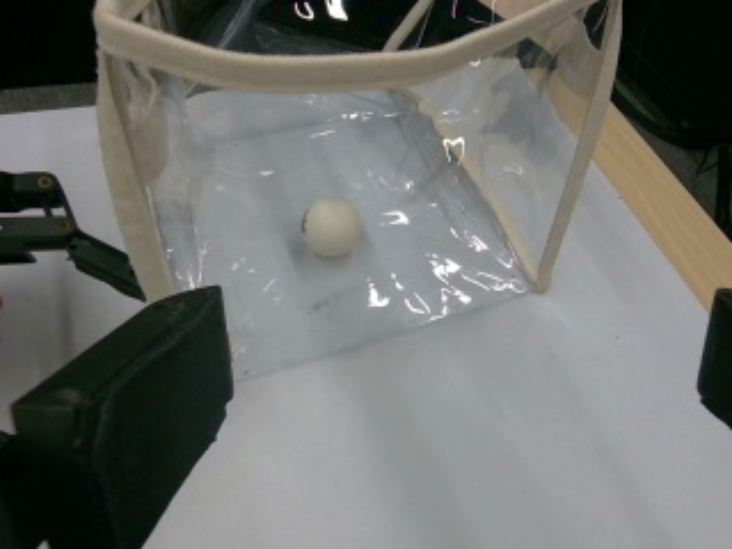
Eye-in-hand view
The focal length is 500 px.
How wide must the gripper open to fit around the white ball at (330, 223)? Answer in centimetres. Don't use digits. four centimetres
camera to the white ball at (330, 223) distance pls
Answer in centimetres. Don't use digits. thirty-five centimetres
